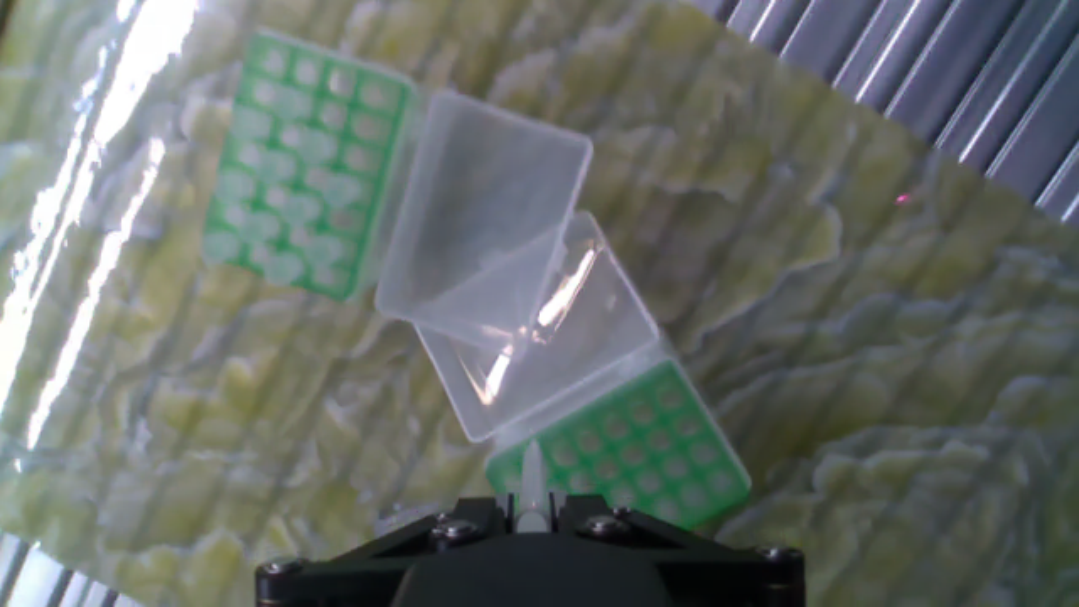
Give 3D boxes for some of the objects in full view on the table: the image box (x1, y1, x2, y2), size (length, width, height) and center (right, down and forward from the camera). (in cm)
- green plastic tip box: [204, 34, 750, 526], [33.8, 16.8, 14.1], [-2.0, -2.0, 47.0] cm

